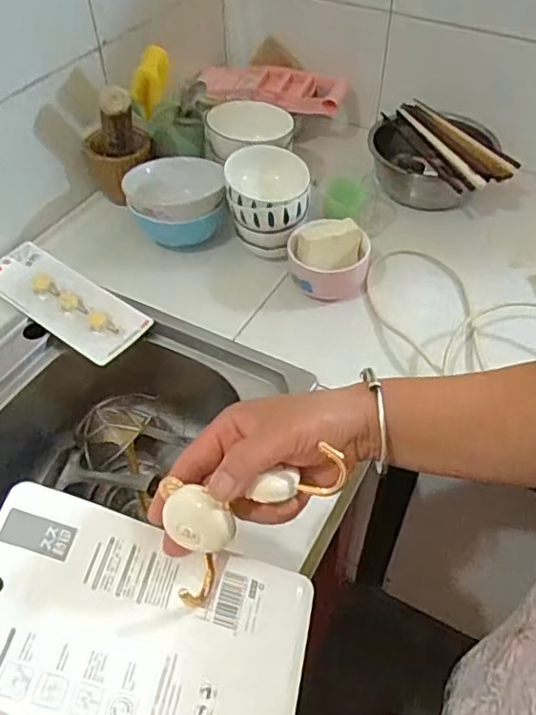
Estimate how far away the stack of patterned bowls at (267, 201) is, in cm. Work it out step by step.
Edges: (267, 145), (267, 258)
True span: about 16.0 cm
Apparent span = 258 - 145 = 113 px
Focal length: about 610 px
Depth = focal length * true span / apparent span = 610 * 16.0 / 113 = 86.4 cm
